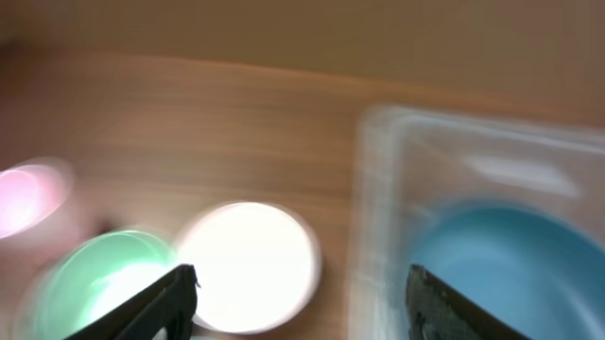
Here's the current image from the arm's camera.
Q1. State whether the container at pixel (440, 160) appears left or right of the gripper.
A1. Right

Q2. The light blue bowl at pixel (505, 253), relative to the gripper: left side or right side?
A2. Right

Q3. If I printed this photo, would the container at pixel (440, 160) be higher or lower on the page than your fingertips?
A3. Higher

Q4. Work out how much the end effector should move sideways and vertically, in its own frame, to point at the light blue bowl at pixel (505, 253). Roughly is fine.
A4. Right by 20 centimeters and down by 13 centimeters

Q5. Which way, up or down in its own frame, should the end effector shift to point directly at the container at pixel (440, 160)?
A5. Down

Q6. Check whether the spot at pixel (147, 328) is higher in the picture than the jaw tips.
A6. No

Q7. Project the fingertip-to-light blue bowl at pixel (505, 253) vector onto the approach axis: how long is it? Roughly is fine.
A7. 16 centimeters

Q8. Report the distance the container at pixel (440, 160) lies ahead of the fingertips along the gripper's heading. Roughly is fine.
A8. 20 centimeters

